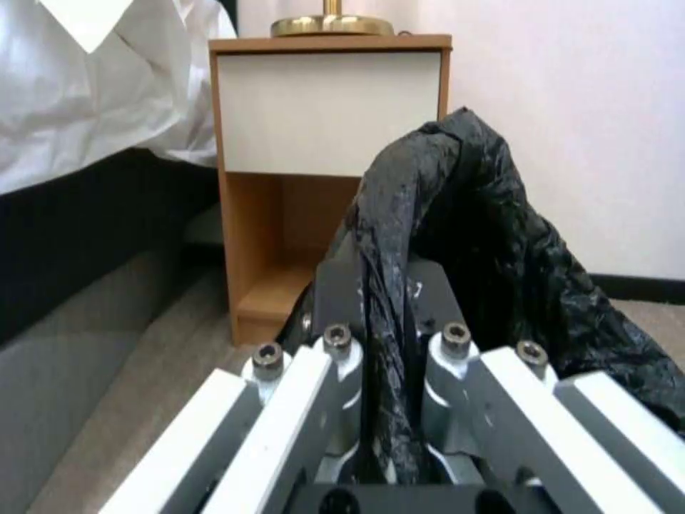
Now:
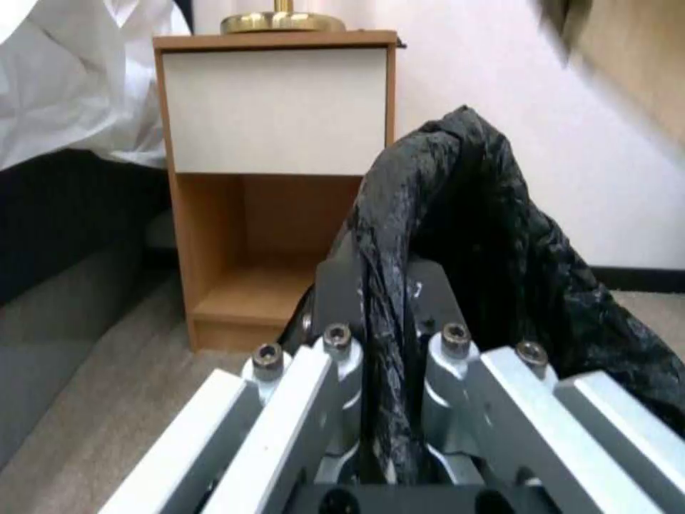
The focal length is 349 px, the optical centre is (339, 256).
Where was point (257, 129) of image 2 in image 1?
[307, 131]
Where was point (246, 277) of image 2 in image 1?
[285, 275]
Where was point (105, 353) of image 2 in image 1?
[152, 345]
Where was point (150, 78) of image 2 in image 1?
[201, 79]
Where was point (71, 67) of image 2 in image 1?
[142, 70]
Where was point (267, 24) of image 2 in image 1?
[318, 27]
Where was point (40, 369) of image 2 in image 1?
[98, 357]
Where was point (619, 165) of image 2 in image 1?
[674, 172]
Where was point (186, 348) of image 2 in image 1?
[228, 343]
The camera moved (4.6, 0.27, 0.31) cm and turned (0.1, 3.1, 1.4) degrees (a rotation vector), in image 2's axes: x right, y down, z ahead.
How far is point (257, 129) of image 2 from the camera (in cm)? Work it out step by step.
In image 1: (307, 131)
Lens distortion: small, but non-square pixels can throw off triangulation
Estimated depth ≈ 56.7 cm
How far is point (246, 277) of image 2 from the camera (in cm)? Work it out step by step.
In image 1: (285, 275)
Lens distortion: small
With the camera's turn undone = (285, 275) rotated by (-0.1, -3.1, -1.4) degrees = (266, 277)
Parallax in x = 266 - 246 = 20 px
Pixels from centre = 266 - 339 = -73 px
Depth = (focal length * move right - pixels from centre * move ahead) / parallax = (349 * 4.6 - (-73) * 0.31) / 20 = (1605.4 - (-22.63)) / 20 = 1628.03 / 20 = 81.4 cm
